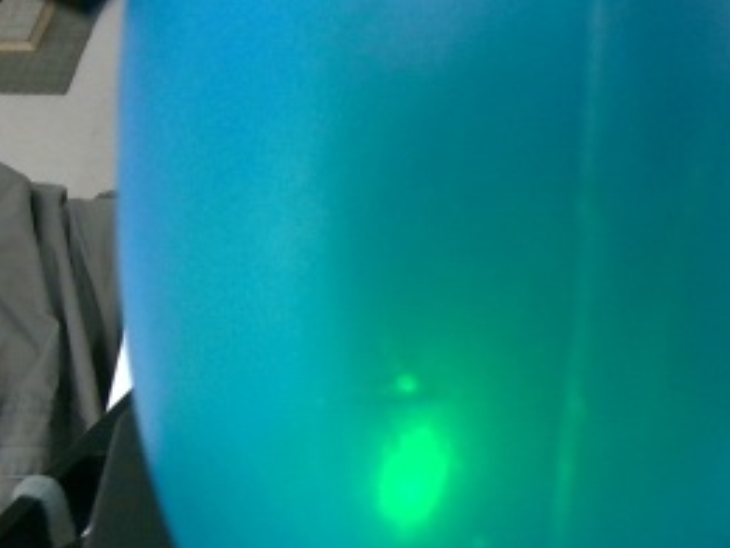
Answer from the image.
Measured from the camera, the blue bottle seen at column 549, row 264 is 0.049 meters away.
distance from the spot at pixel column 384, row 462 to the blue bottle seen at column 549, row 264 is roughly 0.023 meters
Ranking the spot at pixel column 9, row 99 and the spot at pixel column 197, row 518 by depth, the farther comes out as the spot at pixel column 9, row 99.
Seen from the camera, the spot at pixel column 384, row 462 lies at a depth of 0.055 meters.
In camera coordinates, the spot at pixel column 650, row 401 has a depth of 0.051 meters.
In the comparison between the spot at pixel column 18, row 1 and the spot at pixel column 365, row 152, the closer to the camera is the spot at pixel column 365, row 152.
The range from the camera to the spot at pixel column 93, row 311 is 0.386 meters.
